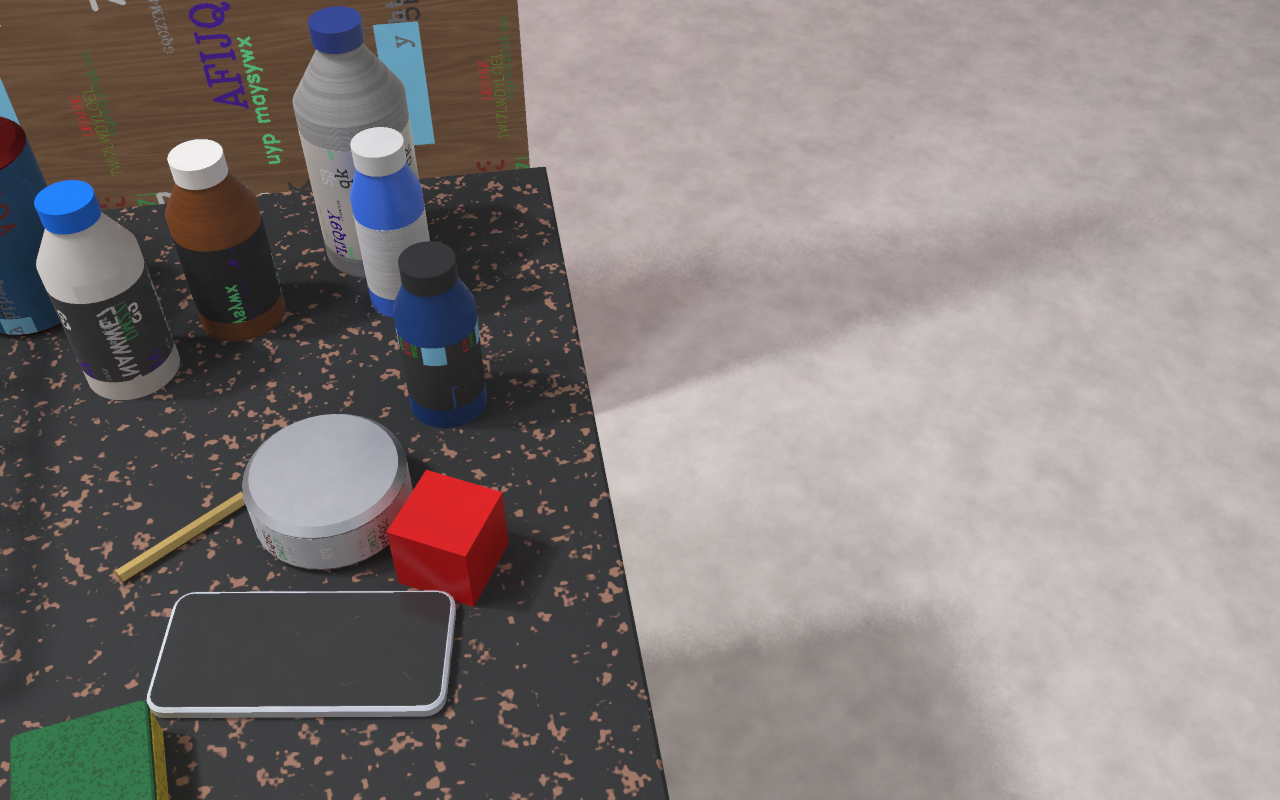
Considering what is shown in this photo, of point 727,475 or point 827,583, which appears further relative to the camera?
point 727,475

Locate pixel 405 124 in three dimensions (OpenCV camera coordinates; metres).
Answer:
(-0.142, -0.166, 0.758)

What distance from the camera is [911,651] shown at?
1384mm

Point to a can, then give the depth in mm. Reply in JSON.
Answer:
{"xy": [326, 490], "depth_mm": 644}

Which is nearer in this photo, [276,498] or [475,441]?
[276,498]

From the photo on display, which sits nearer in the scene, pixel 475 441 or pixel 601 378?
pixel 475 441

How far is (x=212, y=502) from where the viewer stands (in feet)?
2.242

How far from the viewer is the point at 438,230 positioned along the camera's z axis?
845 millimetres

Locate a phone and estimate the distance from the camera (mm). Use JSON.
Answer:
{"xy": [305, 655], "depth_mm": 608}

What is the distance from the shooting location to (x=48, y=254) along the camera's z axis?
0.670m

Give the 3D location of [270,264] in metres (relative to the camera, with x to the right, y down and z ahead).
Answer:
(-0.223, -0.082, 0.758)

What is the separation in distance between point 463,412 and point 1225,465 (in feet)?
3.924

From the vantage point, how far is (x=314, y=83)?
72.6cm

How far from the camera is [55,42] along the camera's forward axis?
1130 millimetres

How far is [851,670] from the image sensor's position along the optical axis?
4.485 ft

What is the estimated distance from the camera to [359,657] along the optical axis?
1.991 ft

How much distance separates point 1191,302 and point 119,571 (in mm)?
1564

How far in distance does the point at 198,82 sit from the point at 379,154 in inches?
22.34

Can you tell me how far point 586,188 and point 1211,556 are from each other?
103.5 centimetres
